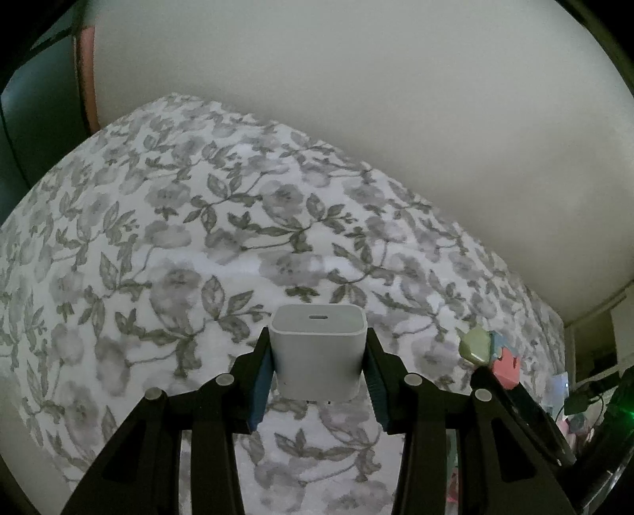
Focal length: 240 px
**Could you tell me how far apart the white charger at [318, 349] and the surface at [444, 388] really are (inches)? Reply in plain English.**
9.8 inches

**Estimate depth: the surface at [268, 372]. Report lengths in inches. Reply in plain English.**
Estimated at 3.7 inches.

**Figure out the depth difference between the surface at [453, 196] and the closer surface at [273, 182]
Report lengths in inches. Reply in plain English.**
Something like 3.1 inches.

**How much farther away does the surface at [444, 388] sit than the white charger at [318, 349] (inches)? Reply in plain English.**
Around 6.0 inches deeper.

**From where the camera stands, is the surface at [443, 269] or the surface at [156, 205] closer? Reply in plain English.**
It's the surface at [156, 205].

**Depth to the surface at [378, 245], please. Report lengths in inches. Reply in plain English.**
About 13.0 inches.

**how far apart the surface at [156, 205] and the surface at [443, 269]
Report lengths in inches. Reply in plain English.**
About 17.1 inches apart.

